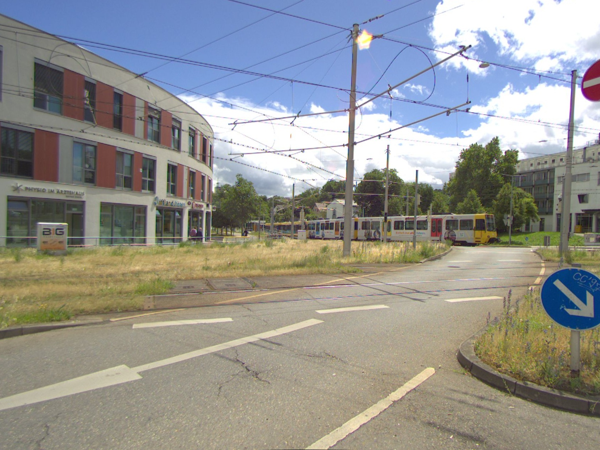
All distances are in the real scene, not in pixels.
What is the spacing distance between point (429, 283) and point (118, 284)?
7.74m

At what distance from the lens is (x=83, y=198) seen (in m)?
24.9

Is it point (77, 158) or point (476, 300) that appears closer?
point (476, 300)

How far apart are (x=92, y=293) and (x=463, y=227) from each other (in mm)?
39271

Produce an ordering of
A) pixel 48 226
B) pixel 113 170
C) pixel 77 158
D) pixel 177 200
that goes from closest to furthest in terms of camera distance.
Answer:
pixel 48 226, pixel 77 158, pixel 113 170, pixel 177 200

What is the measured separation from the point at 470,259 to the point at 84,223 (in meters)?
23.7

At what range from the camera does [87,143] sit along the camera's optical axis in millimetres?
25249

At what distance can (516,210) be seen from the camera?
55362 millimetres

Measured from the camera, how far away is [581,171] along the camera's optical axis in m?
64.8

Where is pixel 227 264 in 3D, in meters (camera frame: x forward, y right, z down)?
(12.86, -2.50, 1.32)

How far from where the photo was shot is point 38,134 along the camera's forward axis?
883 inches

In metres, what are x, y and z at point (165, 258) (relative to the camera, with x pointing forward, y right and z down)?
(14.90, -5.36, 1.28)

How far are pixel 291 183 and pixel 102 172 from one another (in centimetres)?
2508

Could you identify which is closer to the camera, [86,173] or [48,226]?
[48,226]

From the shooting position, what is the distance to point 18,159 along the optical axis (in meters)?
21.7

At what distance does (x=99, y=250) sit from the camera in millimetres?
17473

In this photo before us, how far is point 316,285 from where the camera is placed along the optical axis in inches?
365

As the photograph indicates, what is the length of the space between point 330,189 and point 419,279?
31.8 metres

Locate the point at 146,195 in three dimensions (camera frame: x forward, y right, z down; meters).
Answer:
(29.95, -12.26, -2.23)

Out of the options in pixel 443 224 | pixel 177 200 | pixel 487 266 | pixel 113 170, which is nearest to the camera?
pixel 487 266

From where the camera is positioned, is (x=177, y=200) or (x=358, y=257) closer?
(x=358, y=257)

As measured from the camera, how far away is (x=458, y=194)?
78.8 metres

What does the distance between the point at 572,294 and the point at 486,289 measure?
549cm
